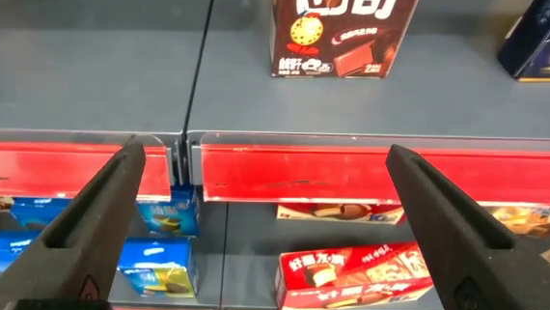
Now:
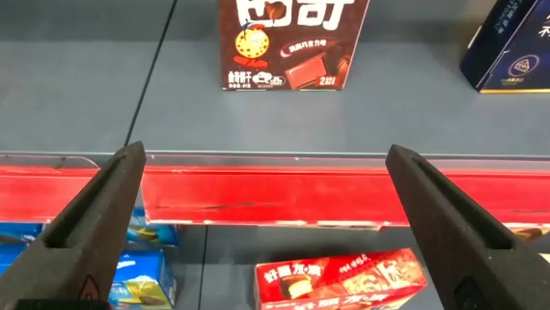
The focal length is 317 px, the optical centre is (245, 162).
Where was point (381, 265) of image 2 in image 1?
[403, 255]
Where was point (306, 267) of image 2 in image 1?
[329, 256]
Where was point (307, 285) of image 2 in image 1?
[331, 273]
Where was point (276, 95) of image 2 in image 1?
[322, 81]
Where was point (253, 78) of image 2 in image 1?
[302, 65]
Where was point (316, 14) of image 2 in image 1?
[370, 2]
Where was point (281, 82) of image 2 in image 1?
[329, 69]
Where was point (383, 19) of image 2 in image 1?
[417, 13]
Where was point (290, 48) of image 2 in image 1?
[342, 36]
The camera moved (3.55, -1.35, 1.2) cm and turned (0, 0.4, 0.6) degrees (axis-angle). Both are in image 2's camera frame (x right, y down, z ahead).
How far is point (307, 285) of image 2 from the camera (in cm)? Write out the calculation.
Match in image 1: (331, 273)
Lens distortion: small
Without the rotation = (331, 273) rotated by (0, -0.4, -0.6) degrees = (330, 272)
Shift in x = 330 − 307 = 23 px
Pixels from centre = 330 − 245 = 85 px
Depth = (focal length × move right − pixels from centre × move ahead) ÷ shift = (317 × 3.55 − 85 × 1.2) ÷ 23 = (1125.35 − 102) ÷ 23 = 1023.35 ÷ 23 = 44.5 cm
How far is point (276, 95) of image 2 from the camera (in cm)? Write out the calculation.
Match in image 1: (322, 81)
Lens distortion: small
Without the rotation = (322, 81) rotated by (0, -0.4, -0.6) degrees = (319, 80)
Shift in x = 319 − 276 = 43 px
Pixels from centre = 319 − 245 = 74 px
Depth = (focal length × move right − pixels from centre × move ahead) ÷ shift = (317 × 3.55 − 74 × 1.2) ÷ 43 = (1125.35 − 88.8) ÷ 43 = 1036.55 ÷ 43 = 24.1 cm
